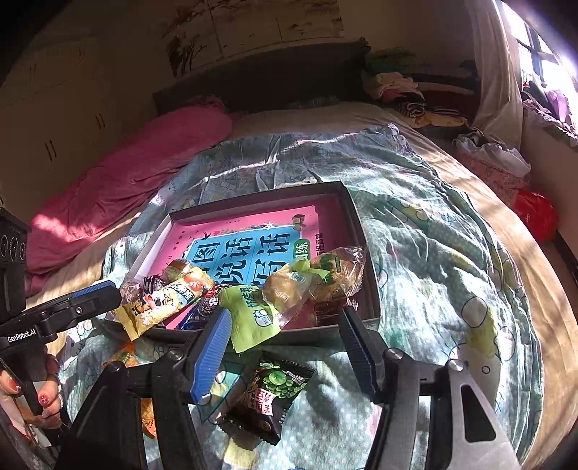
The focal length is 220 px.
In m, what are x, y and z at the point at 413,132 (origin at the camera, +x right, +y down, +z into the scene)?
(0.446, -0.422, 0.602)

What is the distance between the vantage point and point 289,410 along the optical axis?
145mm

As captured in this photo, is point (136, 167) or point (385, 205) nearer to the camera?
point (385, 205)

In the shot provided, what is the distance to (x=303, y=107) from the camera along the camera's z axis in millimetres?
1425

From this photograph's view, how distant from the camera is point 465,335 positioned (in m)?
0.143

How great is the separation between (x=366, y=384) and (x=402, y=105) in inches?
62.73

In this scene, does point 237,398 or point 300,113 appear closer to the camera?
point 237,398

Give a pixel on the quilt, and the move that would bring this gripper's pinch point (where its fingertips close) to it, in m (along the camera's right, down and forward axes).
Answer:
(434, 253), offset (0.161, -0.036, 0.077)

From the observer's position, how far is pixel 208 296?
20.1 centimetres

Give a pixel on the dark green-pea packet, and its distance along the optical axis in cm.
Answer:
(267, 394), 14.0 cm

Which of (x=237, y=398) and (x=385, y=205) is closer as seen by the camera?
(x=237, y=398)

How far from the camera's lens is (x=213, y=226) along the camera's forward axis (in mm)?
341

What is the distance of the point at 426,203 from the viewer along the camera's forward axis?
287mm

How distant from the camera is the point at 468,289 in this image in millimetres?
167

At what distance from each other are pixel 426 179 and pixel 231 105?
1.986 metres

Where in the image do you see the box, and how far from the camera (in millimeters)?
(253, 195), 334 millimeters

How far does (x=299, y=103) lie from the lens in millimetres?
1458

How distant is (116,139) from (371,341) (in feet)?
9.641

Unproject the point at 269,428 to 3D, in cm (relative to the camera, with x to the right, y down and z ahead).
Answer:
(-1.2, 12.5, 12.1)

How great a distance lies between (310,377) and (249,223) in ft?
0.768
